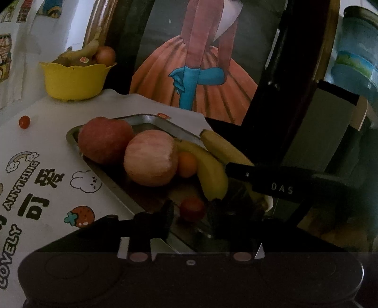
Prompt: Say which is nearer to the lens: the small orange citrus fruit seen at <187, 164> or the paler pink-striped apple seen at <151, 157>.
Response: the paler pink-striped apple

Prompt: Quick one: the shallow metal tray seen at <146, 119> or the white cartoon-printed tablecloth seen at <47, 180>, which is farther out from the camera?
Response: the shallow metal tray

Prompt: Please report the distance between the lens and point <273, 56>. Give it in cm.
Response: ~72.8cm

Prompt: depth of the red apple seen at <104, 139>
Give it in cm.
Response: ~17.3cm

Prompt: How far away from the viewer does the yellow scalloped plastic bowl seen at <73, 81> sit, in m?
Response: ~0.308m

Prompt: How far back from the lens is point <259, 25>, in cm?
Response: ~62.4cm

